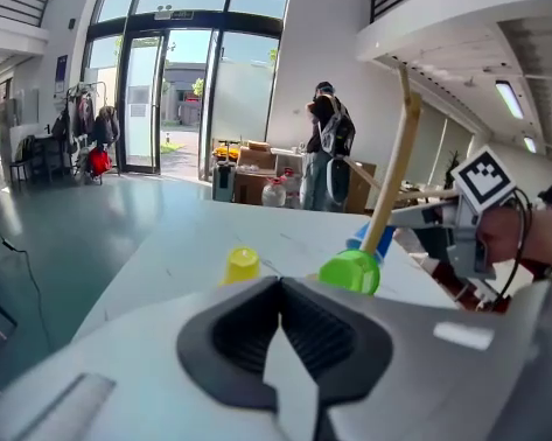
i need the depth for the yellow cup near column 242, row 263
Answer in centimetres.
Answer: 26.5
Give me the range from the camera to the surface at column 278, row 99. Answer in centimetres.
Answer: 218.5
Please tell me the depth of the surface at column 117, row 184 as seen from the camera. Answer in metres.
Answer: 2.145
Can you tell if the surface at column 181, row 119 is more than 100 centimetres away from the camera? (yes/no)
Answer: yes
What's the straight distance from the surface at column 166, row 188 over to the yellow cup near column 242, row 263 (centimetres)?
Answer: 266.3
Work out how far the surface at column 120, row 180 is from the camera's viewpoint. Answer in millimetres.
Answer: 2297
